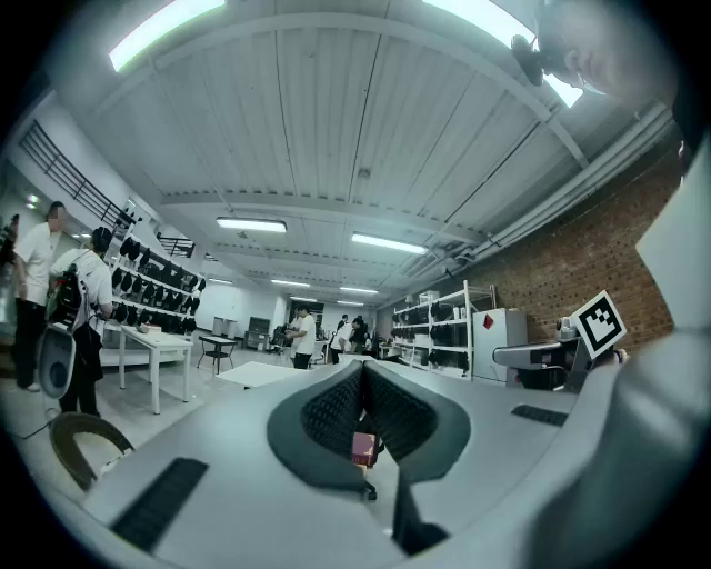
the depth at the spot at pixel column 417, row 152?
[a] 1.4 meters
[b] 0.7 meters
[c] 2.9 meters
-> a
what depth is the spot at pixel column 348, row 138 at
[a] 1.3 meters
[b] 0.4 meters
[c] 0.7 meters
-> a
farther from camera: the spot at pixel column 229, row 211 or the spot at pixel column 234, row 286?
[a] the spot at pixel column 229, row 211
[b] the spot at pixel column 234, row 286
-> b
